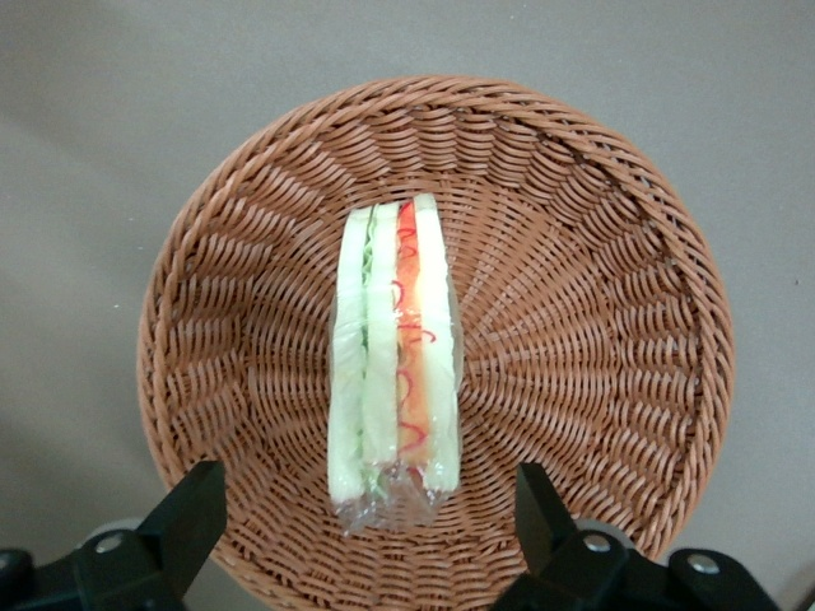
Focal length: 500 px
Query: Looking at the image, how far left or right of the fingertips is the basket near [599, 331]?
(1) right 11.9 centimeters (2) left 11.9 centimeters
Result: (1) right 11.9 centimeters
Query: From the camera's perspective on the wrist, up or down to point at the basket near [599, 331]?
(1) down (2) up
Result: (2) up
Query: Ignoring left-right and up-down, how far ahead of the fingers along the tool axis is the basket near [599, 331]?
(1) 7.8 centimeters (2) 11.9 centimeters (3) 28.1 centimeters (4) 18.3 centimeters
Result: (2) 11.9 centimeters
